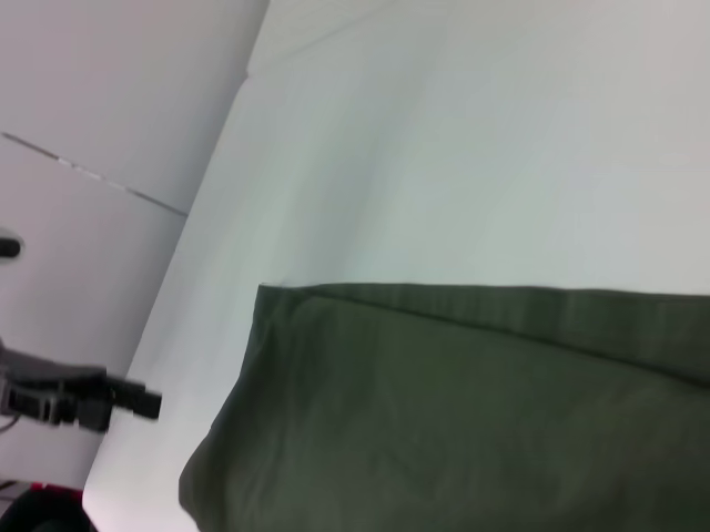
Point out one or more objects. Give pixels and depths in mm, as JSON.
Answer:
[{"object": "grey floor", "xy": [89, 133], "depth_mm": 930}, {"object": "shirt", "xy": [466, 421], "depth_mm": 369}]

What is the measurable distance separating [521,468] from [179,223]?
78.2 centimetres

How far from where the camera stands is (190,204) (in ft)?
3.327

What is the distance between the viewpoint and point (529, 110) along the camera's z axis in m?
0.438

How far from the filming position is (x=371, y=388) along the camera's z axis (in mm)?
440

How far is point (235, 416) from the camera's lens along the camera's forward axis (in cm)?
55.7

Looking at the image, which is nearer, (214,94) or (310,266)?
(310,266)

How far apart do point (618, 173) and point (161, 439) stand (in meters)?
0.557

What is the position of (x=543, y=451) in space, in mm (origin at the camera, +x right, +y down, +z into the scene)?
(86, 87, 320)

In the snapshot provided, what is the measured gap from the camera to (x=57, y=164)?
91.2 centimetres

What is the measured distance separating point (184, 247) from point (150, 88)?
0.245 meters

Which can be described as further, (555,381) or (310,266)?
(310,266)

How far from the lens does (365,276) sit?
1.707ft

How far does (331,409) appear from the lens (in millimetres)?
465

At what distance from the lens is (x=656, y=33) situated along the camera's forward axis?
37.7 cm

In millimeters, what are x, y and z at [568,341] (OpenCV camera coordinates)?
(103, 37, 335)

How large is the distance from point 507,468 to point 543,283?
102 mm

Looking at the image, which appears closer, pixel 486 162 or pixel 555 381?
pixel 555 381
